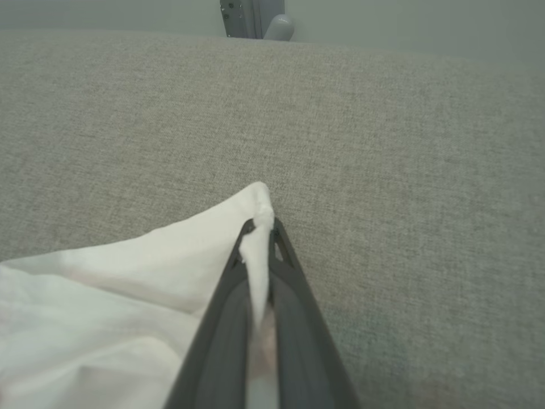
> what is distance of the spot at (449, 159) to the camera
No need to be exact. Reply in plain English.
The depth is 133 mm.
> From the camera, how far is the spot at (242, 160)? No need to be exact. Reply in plain English.
About 135 mm.
> Depth of the spot at (403, 212) from the viewer? No need to be exact. Reply in plain English.
Somewhere near 121 mm.
> distance camera the spot at (494, 368)
No need to be exact. Reply in plain English.
About 96 mm.
> Which one's further back, the spot at (537, 388) or the spot at (71, 69)? Reply in plain English.
The farther one is the spot at (71, 69).
